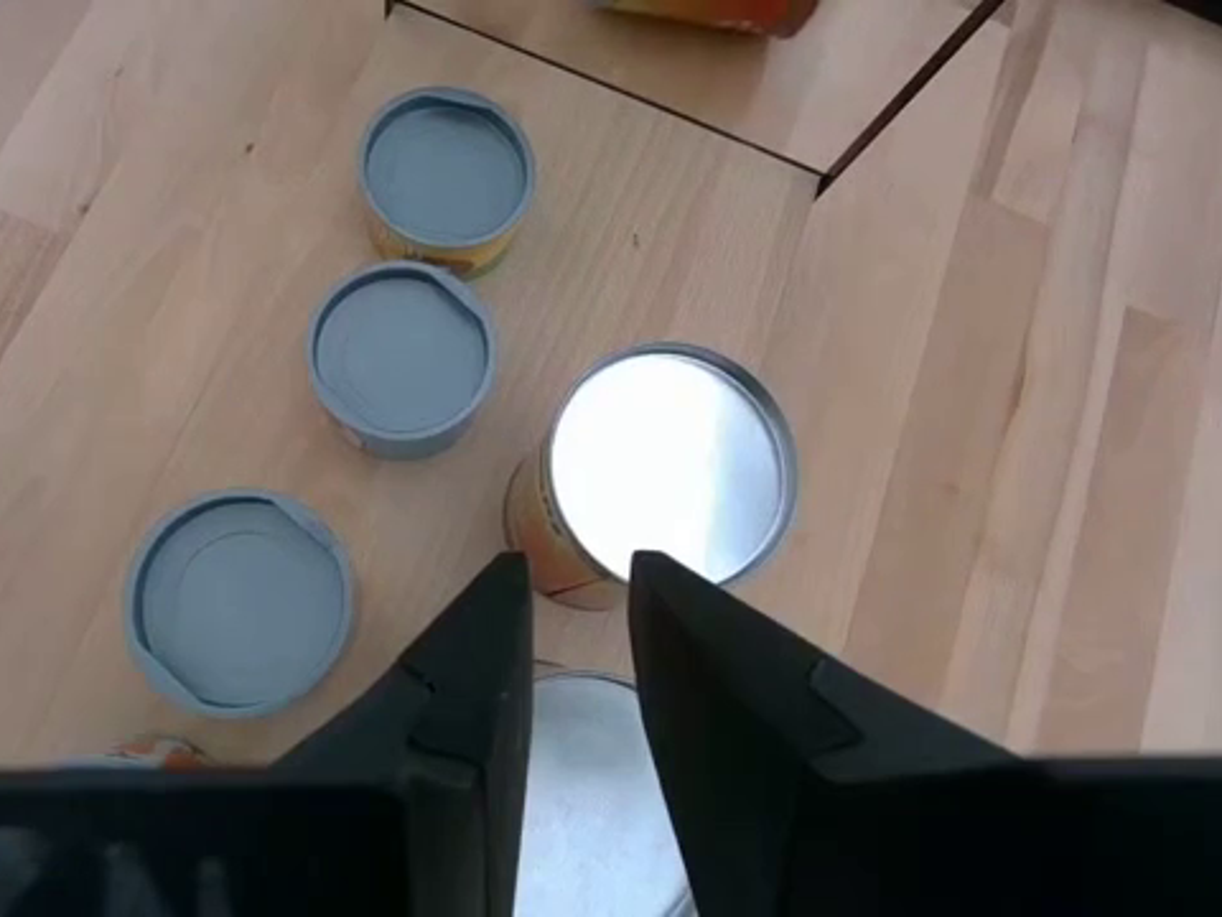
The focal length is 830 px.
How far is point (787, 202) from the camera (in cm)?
34.7
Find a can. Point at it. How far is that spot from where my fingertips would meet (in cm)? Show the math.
Where the fingertips would meet: at (599, 596), depth ≈ 10.9 cm
Can: at (446, 154), depth ≈ 30.4 cm
Ahead = object depth − fingertip depth = 30.4 − 10.9 = 19.5 cm
Right of the fingertips ≈ -3.7 cm
Down from the fingertips ≈ -13.0 cm
Total distance = √(ahead² + right² + down²) = √(19.5² + (-3.7)² + (-13.0)²) = 23.7 cm
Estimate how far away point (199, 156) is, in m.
0.369
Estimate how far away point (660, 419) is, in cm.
21.9
